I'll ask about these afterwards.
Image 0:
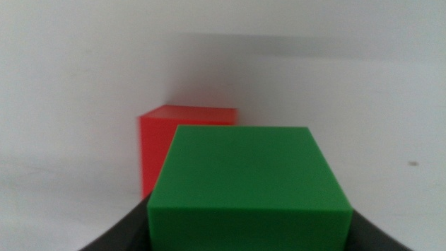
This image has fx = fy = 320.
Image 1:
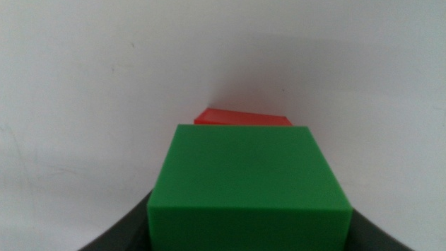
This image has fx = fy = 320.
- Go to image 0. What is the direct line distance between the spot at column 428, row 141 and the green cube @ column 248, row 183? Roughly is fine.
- Close to 169 mm.
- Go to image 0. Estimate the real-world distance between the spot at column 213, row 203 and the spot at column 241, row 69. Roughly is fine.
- Close to 137 mm.
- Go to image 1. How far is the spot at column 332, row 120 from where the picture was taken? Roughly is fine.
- It's about 190 mm away.
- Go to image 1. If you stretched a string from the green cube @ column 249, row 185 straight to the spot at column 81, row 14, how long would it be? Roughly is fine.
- About 160 mm.
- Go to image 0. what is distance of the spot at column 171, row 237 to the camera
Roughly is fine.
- The depth is 81 mm.
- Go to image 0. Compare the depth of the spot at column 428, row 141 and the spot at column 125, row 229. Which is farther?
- The spot at column 428, row 141 is farther.
